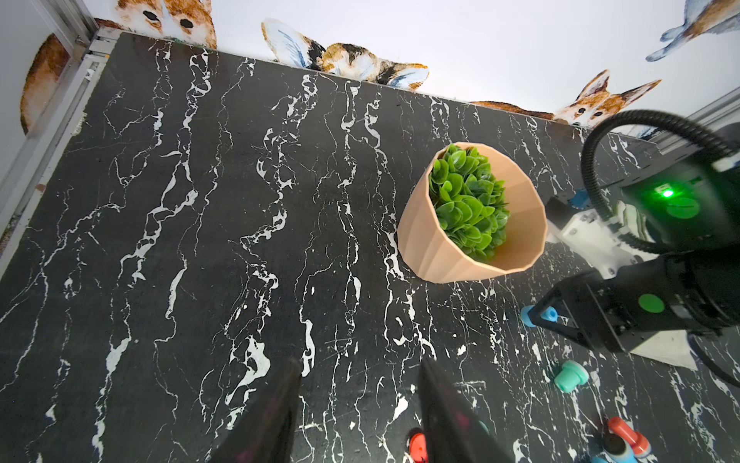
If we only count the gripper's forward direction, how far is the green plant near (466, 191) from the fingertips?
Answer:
16.6cm
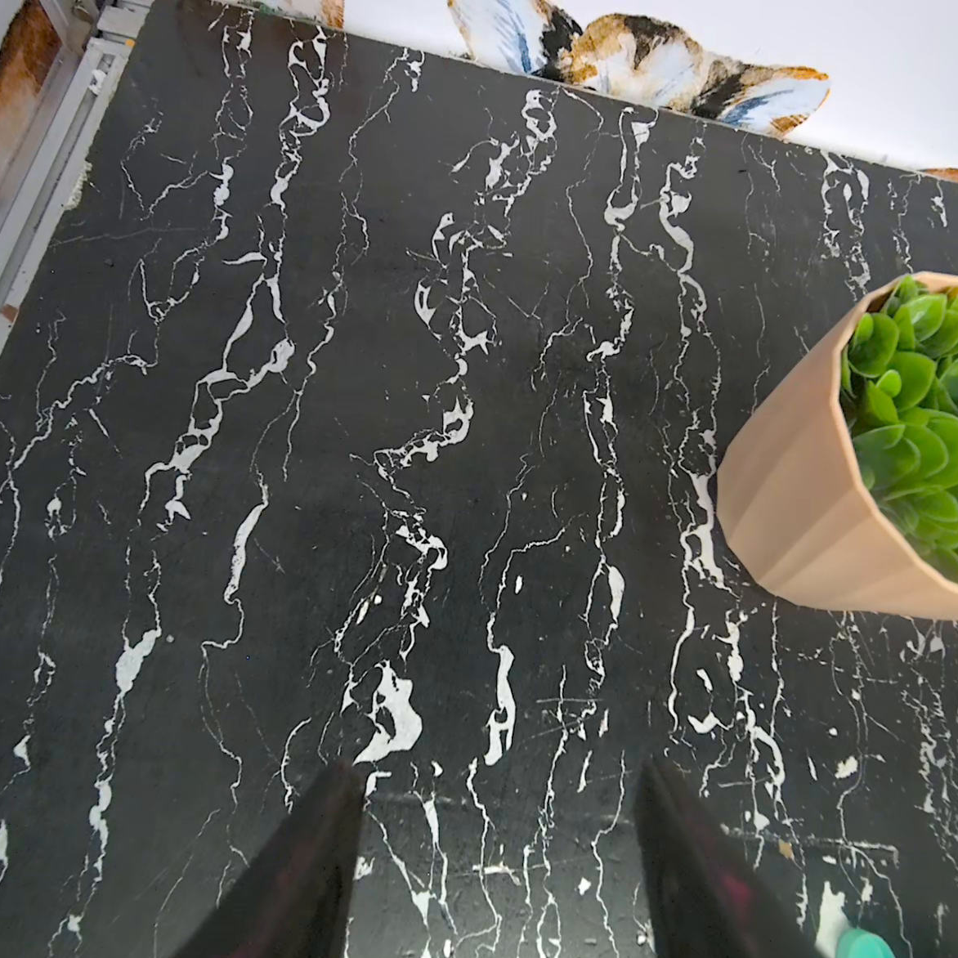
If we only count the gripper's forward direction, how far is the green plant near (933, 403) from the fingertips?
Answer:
13.3cm
